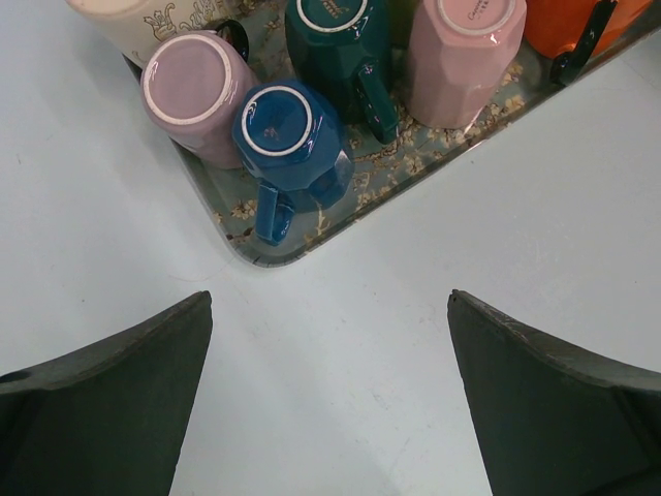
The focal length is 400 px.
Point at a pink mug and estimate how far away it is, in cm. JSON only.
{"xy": [465, 43], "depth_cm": 25.3}
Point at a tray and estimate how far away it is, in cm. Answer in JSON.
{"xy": [386, 171], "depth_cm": 36.1}
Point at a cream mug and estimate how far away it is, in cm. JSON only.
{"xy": [136, 26], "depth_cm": 29.7}
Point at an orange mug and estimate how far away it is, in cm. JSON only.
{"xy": [568, 31], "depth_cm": 31.6}
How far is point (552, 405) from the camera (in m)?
0.079
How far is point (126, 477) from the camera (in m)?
0.088
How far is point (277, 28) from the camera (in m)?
0.386
